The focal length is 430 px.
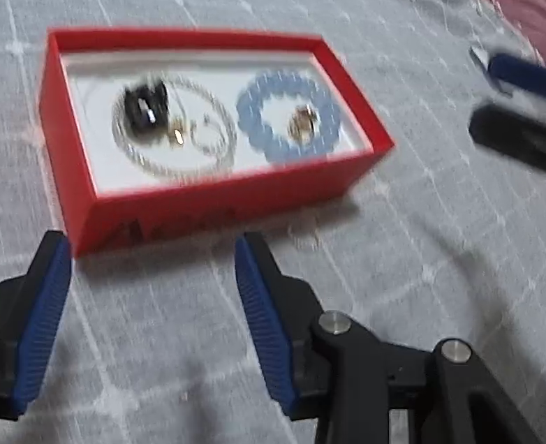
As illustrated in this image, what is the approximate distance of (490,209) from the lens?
1.228ft

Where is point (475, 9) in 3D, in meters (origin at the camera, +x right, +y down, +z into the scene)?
(0.408, -0.359, 0.678)

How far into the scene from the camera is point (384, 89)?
1.290ft

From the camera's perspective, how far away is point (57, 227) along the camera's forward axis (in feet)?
0.589

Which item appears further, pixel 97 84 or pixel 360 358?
pixel 97 84

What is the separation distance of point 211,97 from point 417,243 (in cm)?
17.9

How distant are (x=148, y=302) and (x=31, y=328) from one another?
11.3 cm

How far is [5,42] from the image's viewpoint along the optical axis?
209 mm

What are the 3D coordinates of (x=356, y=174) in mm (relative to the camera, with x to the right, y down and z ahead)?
(50, -26, 253)

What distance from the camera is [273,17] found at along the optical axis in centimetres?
37.2

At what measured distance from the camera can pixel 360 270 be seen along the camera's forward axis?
259mm

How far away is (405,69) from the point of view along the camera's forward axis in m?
0.441

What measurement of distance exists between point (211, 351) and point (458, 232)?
9.05 inches

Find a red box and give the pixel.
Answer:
(93, 143)

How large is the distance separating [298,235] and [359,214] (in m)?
0.057

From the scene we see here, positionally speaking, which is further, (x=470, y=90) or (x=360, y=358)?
(x=470, y=90)

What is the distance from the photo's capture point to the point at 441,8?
62.1cm
